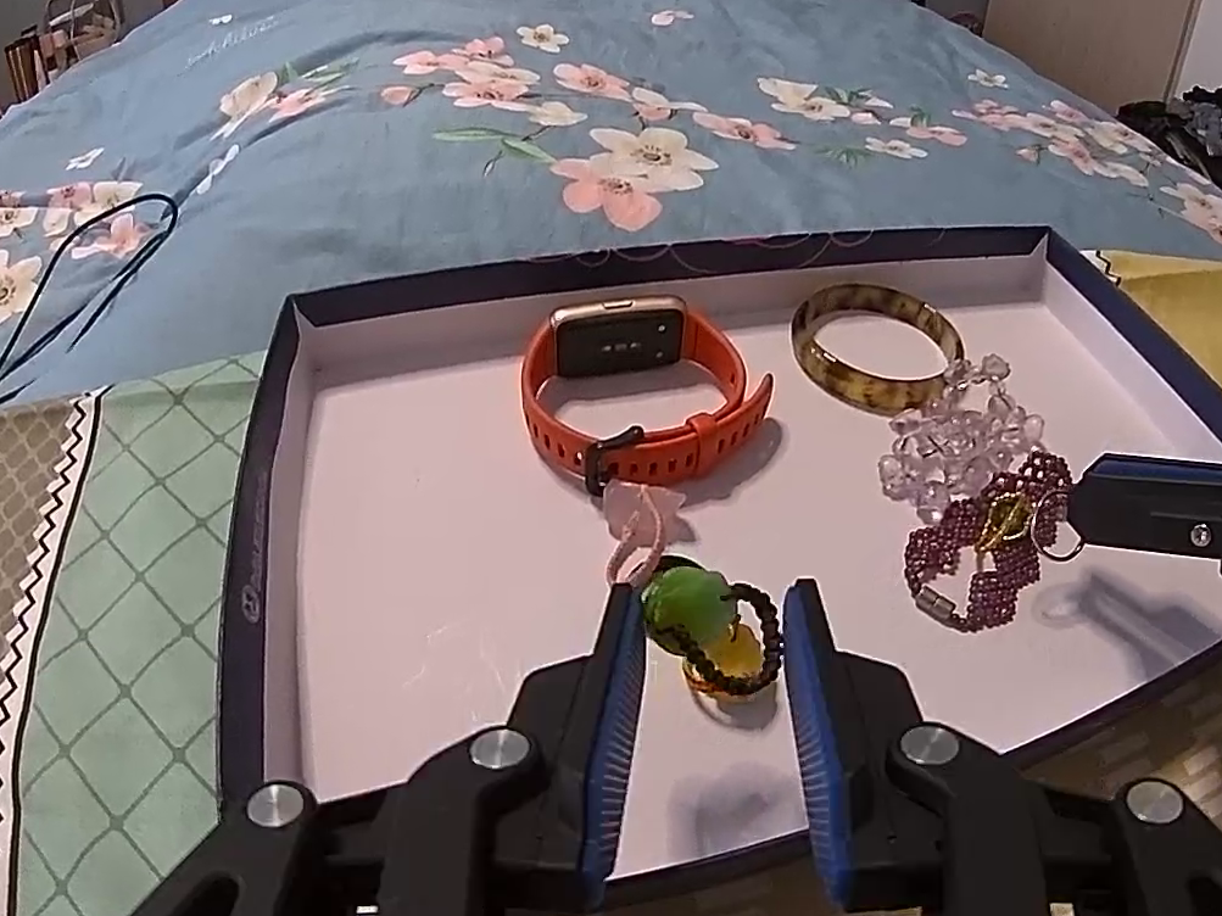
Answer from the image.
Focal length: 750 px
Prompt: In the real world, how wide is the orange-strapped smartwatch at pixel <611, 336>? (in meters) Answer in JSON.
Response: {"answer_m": 0.068}

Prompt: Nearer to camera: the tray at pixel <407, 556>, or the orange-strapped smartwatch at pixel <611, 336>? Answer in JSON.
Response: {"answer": "tray"}

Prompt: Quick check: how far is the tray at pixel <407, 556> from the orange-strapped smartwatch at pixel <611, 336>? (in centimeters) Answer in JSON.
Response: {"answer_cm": 9.1}

